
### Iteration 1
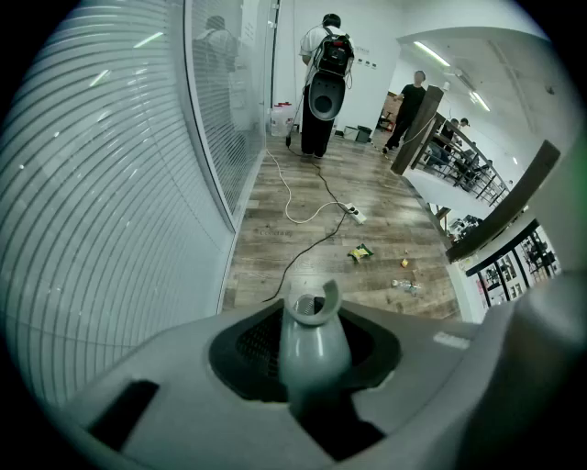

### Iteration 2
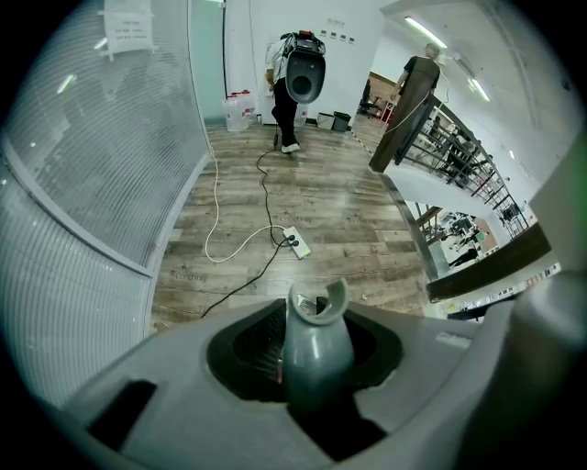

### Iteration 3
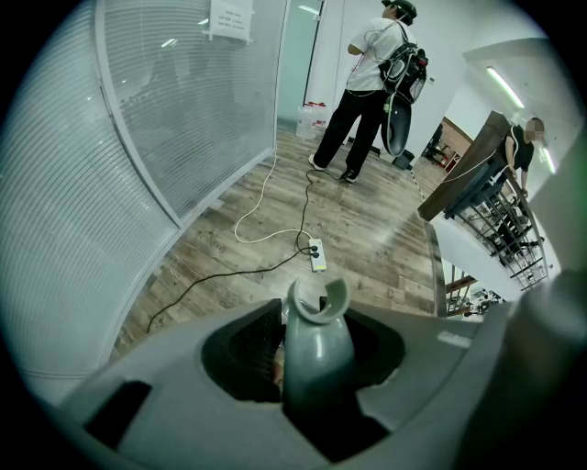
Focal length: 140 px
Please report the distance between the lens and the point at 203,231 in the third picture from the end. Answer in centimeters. 56.1cm.
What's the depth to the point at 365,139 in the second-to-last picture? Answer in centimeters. 211.3cm.
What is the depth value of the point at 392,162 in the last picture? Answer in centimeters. 197.1cm.
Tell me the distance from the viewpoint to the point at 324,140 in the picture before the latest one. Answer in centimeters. 177.6cm.
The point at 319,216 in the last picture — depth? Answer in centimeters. 107.1cm.
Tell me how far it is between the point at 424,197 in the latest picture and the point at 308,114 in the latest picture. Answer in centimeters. 210.8cm.
